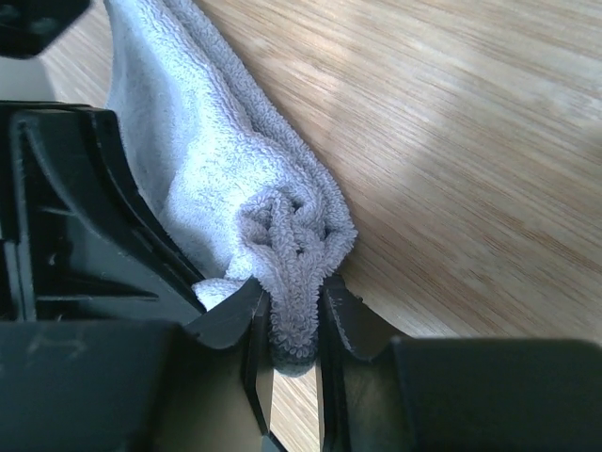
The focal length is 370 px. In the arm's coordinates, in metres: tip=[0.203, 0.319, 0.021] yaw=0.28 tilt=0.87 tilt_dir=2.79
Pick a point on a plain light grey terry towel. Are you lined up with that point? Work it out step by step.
Plain light grey terry towel: at (243, 197)
Spot straight below the gripper: (311, 261)
Gap right in the image ≈ -0.016 m
Gap up in the image ≈ 0.031 m
Image right, in the arm's axes = (cos(yaw), sin(yaw)) = (cos(0.28), sin(0.28)) = (0.961, 0.276)
Image up, in the arm's axes = (-sin(yaw), cos(yaw)) = (-0.276, 0.961)
Move = gap right × image right + gap up × image up = -0.016 × (0.961, 0.276) + 0.031 × (-0.276, 0.961) = (-0.024, 0.025) m
New position = tip + move = (0.203, 0.319) + (-0.024, 0.025) = (0.179, 0.344) m
Length of the move = √((-0.024)² + 0.025²) = 0.035 m
Lined up (within 0.02 m)? 0.035 ≥ 0.02, so no
